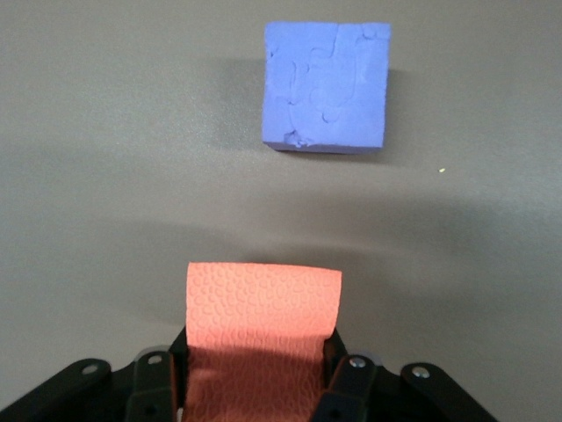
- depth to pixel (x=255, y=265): 135mm
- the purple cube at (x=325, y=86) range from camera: 167mm
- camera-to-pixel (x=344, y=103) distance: 168mm
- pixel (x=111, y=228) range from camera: 248mm
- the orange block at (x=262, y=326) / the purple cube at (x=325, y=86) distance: 116mm
